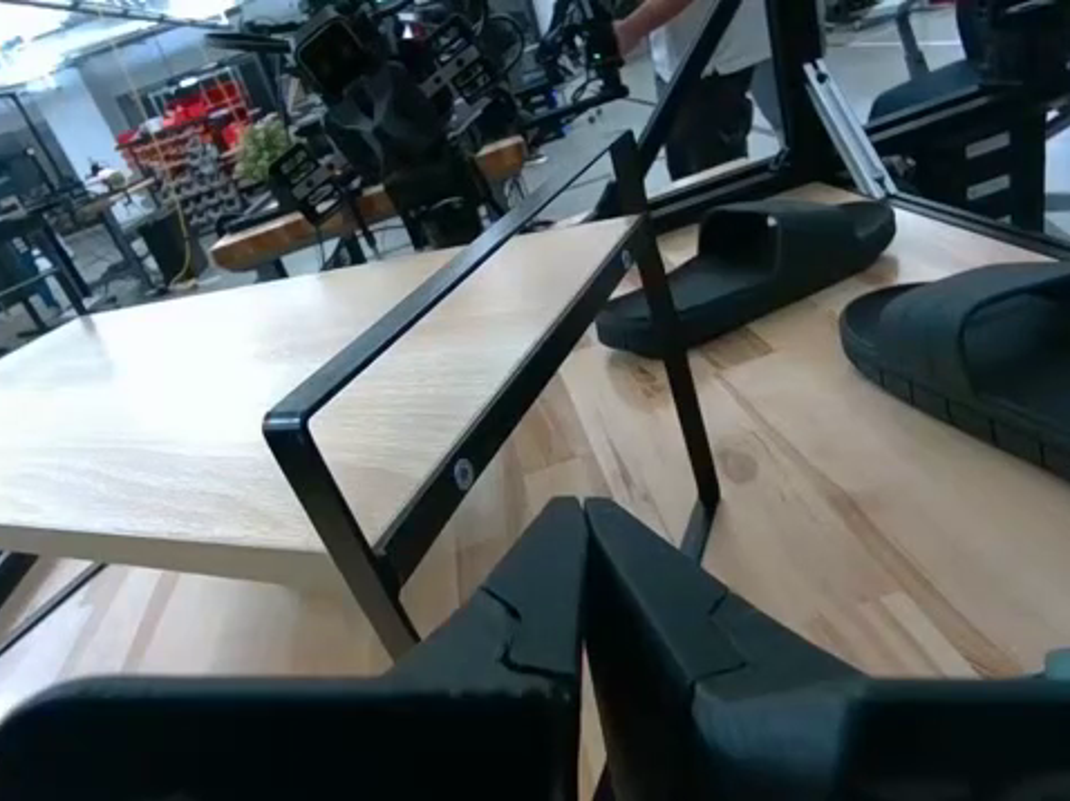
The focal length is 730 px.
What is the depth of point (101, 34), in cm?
305.4
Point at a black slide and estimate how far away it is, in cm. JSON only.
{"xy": [1030, 354], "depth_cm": 30.8}
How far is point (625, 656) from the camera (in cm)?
7.6
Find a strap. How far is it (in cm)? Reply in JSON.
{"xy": [802, 231], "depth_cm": 49.3}
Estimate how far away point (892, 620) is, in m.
0.261
